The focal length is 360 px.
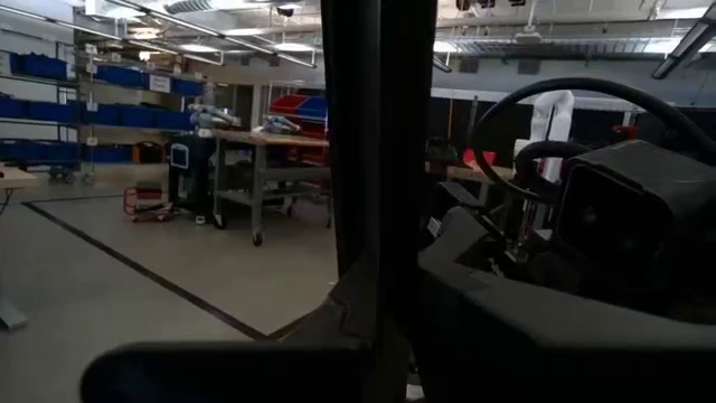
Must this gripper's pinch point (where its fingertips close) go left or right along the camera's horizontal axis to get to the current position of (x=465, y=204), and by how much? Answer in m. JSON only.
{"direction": "right", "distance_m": 0.056}

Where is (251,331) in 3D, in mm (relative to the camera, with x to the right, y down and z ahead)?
(-607, 707, 2004)

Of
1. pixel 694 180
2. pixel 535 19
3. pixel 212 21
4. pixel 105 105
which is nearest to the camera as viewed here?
pixel 694 180

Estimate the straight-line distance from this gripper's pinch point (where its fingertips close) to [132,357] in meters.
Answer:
0.082

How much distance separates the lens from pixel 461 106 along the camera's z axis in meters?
4.329

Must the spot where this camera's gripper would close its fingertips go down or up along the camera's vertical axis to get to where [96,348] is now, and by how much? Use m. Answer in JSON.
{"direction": "down", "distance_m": 0.668}

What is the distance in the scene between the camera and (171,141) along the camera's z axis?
3686 millimetres

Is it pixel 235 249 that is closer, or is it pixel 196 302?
pixel 196 302

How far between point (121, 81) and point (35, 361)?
3.865m

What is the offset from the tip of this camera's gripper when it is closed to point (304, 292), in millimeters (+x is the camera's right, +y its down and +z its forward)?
(-402, 602, 2444)

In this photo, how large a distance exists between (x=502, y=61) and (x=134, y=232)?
4542 millimetres

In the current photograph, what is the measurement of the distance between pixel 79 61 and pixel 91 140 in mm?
913

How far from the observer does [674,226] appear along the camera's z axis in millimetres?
141

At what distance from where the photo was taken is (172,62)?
510.5 cm

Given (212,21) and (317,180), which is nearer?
(317,180)

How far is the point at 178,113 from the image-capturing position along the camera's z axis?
4.794 metres

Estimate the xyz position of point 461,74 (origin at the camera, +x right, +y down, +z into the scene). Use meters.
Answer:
(1.333, -1.714, 4.766)

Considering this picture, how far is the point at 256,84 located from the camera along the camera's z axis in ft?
16.771

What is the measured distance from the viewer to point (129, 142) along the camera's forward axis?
15.240ft

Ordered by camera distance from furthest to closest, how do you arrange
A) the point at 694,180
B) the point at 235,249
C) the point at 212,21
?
the point at 212,21, the point at 235,249, the point at 694,180

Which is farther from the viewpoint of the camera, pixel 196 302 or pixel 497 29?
pixel 497 29

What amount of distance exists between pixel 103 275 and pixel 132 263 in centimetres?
24.8

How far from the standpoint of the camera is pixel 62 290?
7.128ft

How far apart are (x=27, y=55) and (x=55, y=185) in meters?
1.463

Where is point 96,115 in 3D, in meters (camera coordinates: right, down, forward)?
(-3.158, -1.060, 4.296)

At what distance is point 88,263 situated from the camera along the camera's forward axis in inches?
100.84

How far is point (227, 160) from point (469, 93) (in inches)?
116.41
